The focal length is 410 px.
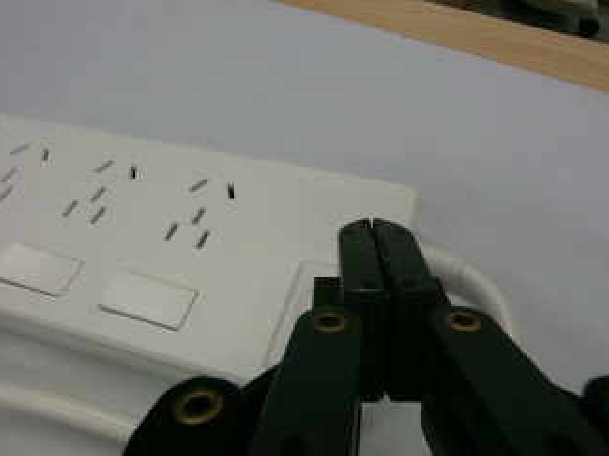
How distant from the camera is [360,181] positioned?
0.515ft

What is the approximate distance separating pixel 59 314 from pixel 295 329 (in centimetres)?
9.9

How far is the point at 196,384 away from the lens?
0.063m

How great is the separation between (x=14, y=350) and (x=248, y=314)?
93 millimetres

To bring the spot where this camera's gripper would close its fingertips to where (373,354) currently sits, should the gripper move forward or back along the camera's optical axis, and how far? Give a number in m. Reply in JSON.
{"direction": "back", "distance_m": 0.035}

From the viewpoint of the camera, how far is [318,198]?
0.503 feet

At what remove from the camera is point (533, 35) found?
0.290m

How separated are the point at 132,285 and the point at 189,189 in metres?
0.043

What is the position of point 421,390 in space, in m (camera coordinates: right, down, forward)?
(0.022, 0.030, 0.076)

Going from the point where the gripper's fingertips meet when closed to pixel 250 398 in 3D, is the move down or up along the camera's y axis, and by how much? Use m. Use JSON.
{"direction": "down", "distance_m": 0.017}

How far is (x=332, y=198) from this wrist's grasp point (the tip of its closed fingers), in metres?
0.046

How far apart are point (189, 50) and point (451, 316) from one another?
0.853ft

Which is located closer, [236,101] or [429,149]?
[429,149]

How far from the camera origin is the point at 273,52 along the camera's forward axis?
10.35 inches

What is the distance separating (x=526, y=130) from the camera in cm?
20.1

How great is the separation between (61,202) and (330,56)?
0.563 ft

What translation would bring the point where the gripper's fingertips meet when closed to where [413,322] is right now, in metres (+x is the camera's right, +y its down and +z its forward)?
(0.003, 0.009, -0.037)

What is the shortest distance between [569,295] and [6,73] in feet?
1.095

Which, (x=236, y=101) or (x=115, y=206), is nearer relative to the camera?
(x=115, y=206)

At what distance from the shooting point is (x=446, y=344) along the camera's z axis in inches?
2.53

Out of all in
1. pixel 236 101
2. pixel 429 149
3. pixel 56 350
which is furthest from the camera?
pixel 236 101

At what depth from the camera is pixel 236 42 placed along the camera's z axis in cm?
27.3

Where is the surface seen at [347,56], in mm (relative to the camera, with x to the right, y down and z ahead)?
(27, -106, 254)

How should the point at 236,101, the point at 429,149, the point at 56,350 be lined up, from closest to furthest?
1. the point at 56,350
2. the point at 429,149
3. the point at 236,101

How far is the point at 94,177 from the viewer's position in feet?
0.559

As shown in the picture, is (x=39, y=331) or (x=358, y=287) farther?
(x=39, y=331)

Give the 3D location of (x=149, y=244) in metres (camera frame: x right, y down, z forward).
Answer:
(-0.053, 0.006, 0.148)
